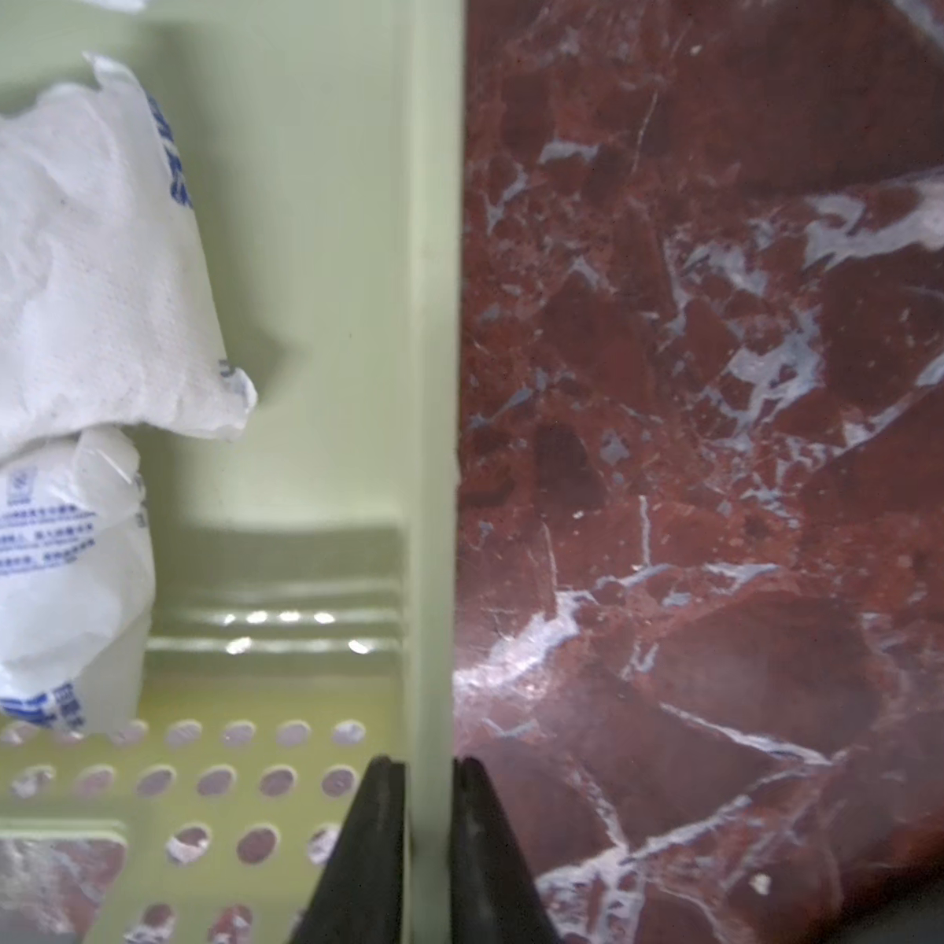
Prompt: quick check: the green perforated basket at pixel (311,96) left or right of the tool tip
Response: Looks like left.

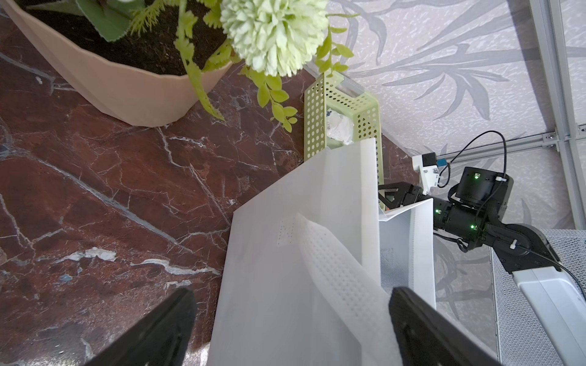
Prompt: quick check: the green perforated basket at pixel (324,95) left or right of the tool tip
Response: Looks like right.

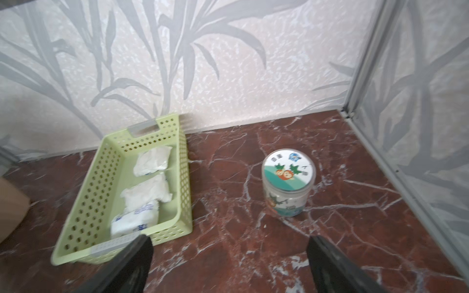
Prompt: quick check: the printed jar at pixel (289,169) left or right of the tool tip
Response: Looks like right.

